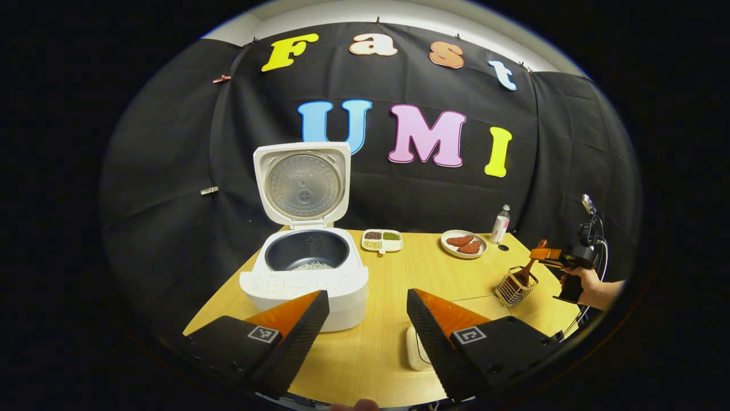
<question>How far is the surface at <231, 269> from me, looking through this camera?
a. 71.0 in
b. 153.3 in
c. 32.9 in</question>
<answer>c</answer>
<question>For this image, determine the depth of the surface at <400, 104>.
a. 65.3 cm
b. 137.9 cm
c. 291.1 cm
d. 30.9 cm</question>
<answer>a</answer>
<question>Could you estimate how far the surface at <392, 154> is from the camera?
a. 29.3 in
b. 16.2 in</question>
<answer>a</answer>
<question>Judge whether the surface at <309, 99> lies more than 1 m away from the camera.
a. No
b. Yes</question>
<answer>a</answer>
